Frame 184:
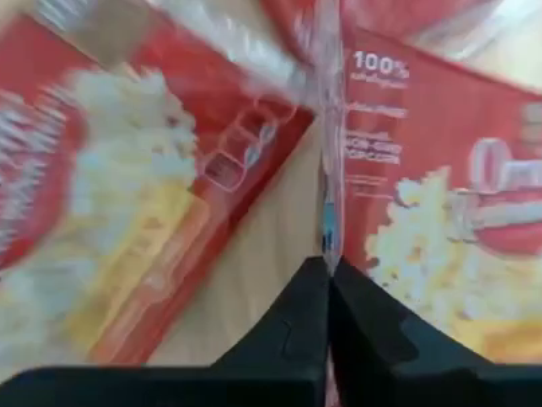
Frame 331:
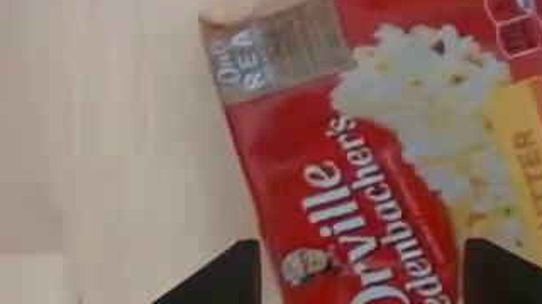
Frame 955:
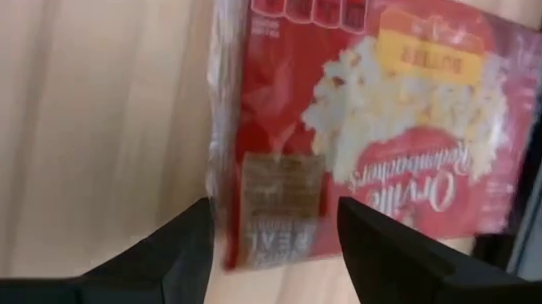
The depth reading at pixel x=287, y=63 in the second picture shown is 16.0 centimeters.
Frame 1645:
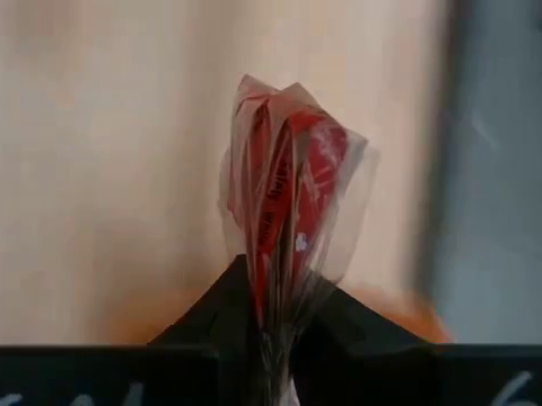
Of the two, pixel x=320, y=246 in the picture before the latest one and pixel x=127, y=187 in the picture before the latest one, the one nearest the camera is pixel x=127, y=187 in the picture before the latest one.
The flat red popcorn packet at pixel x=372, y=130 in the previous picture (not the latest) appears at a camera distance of 12.6 centimeters.
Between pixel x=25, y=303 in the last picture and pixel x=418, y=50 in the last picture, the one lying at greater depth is pixel x=418, y=50 in the last picture.
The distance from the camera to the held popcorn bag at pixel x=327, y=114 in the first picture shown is 17.1 centimeters.
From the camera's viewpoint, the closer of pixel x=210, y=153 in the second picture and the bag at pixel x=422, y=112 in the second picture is the bag at pixel x=422, y=112 in the second picture.
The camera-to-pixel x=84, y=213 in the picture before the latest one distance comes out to 9.7 centimeters.
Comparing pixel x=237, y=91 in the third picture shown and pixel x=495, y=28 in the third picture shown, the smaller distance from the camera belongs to pixel x=237, y=91 in the third picture shown.
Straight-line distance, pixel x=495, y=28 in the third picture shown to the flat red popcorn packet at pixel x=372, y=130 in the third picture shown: 8.2 centimeters.
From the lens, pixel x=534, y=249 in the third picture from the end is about 14.6 centimeters away.
